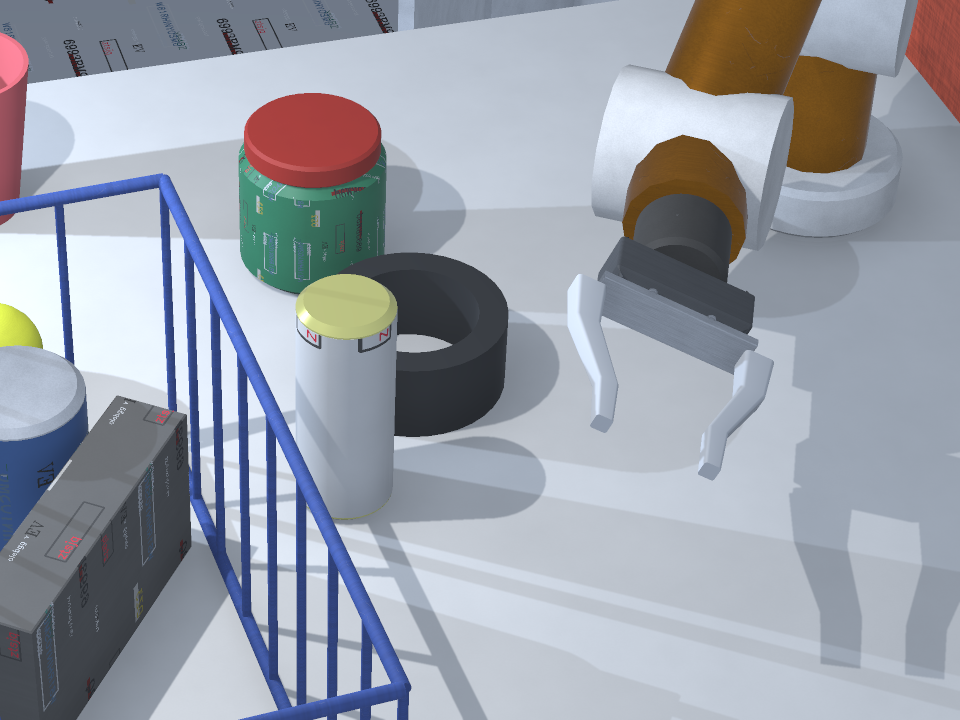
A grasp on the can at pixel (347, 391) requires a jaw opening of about 0.05 m.
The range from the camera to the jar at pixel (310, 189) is 1.60 m.
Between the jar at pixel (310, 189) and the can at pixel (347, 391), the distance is 0.20 m.
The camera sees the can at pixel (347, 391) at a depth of 1.43 m.
